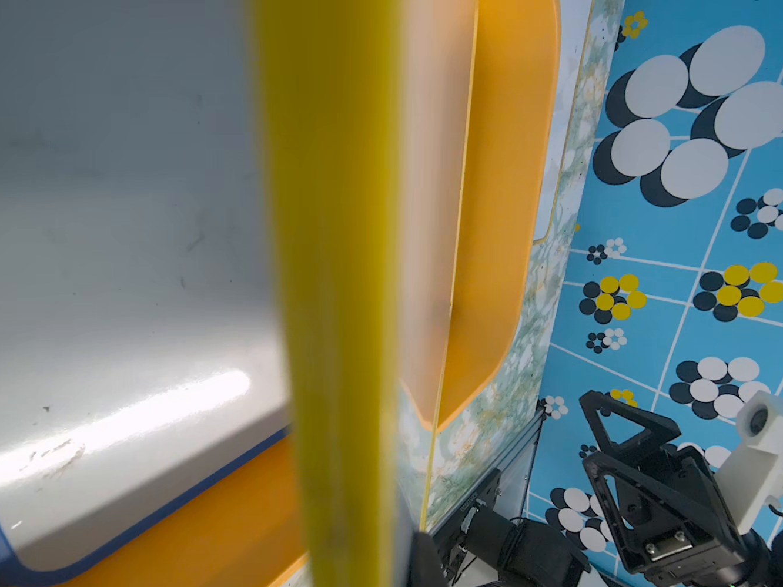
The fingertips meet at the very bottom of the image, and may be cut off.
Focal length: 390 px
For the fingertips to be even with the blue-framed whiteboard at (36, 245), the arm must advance 5.2cm.
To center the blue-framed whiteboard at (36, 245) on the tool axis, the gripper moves 9.9cm to the left and 5.7cm up.
